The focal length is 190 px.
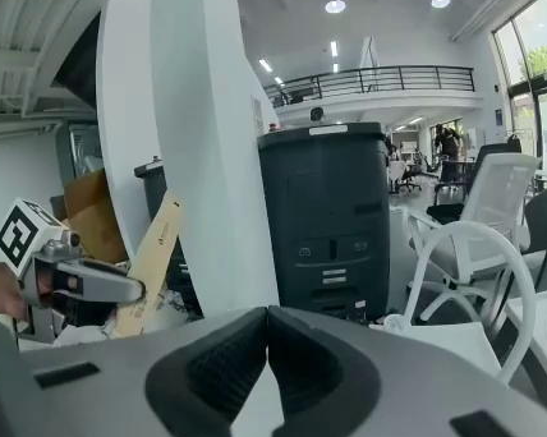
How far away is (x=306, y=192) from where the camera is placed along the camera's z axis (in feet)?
2.312

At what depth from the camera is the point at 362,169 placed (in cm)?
67.0

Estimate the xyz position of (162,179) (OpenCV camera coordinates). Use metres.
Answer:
(-0.577, -0.203, 0.910)

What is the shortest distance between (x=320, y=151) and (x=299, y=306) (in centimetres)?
67.4

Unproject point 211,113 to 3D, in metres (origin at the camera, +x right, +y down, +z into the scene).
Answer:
(-0.146, -0.250, 0.409)

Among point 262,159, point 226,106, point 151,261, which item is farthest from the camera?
point 262,159

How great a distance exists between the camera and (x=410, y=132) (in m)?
5.022

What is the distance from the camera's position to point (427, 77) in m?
3.732

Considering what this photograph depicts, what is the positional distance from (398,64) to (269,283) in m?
6.632

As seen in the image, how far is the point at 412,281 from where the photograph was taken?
3.672 feet

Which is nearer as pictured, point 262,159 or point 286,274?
point 262,159

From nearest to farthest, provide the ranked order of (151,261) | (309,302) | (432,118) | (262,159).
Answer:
(151,261) < (262,159) < (309,302) < (432,118)

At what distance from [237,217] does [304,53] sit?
6.149m

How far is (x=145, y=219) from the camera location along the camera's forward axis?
1.158 metres

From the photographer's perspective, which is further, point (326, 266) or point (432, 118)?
point (432, 118)

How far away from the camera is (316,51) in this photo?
170.61 inches

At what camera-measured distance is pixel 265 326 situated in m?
0.099

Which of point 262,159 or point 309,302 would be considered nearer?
point 262,159

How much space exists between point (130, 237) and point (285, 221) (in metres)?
1.028

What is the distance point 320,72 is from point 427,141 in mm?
3938

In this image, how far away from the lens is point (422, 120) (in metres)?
4.703

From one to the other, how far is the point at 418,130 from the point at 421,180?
1.946m

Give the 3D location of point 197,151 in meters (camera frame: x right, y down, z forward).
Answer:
(-0.191, -0.169, 0.450)
